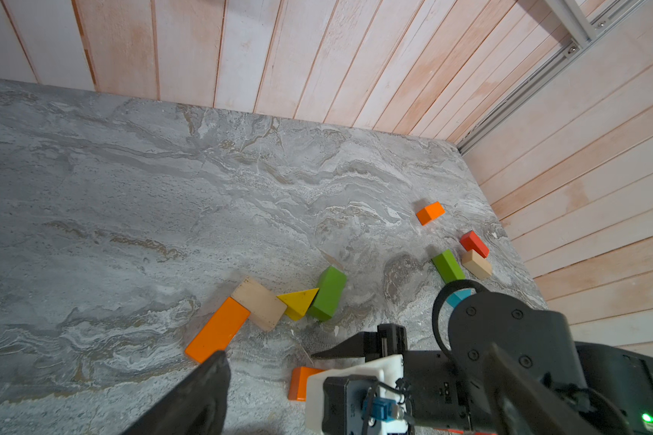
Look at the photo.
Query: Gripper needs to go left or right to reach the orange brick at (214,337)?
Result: Left, that's it.
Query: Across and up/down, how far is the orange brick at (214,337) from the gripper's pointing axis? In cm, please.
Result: Go 13.9 cm to the left and 12.9 cm down.
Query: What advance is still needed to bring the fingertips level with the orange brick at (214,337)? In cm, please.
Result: 11.0 cm along the approach axis.
